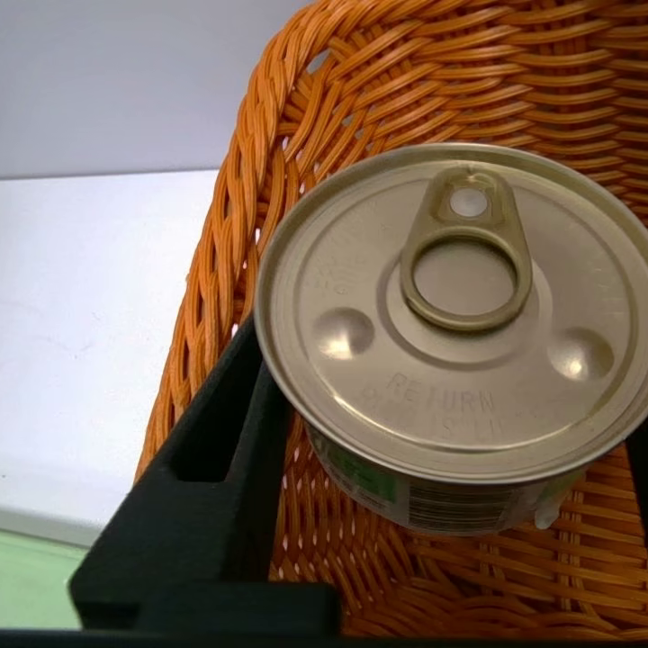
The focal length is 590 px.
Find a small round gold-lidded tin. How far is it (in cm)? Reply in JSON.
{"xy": [470, 309], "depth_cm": 9.3}
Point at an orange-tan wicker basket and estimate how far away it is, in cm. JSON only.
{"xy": [638, 88], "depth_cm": 15.7}
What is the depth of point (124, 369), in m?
0.248
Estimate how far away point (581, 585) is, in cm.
16.8
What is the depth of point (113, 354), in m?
0.253
